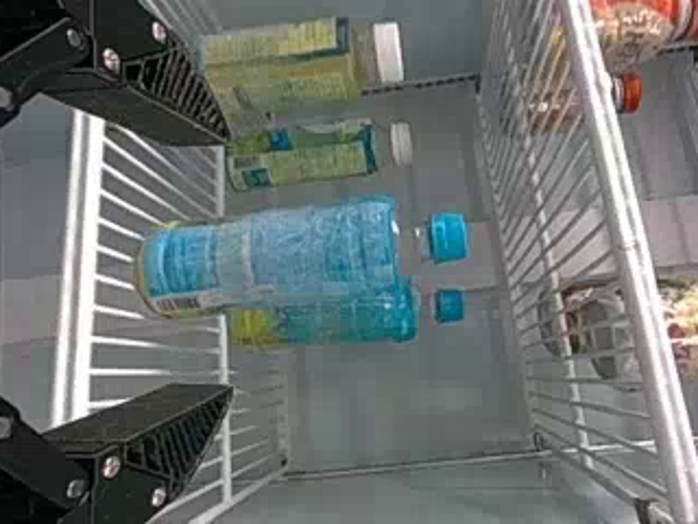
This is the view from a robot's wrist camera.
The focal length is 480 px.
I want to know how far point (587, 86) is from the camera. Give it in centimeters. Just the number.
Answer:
23.6
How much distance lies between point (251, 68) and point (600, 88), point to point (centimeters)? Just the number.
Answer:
22.6
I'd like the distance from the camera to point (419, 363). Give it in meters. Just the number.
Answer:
0.569
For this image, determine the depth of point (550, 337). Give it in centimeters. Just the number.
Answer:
38.7
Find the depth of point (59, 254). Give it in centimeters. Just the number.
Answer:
69.7
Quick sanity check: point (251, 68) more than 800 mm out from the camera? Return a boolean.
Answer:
False
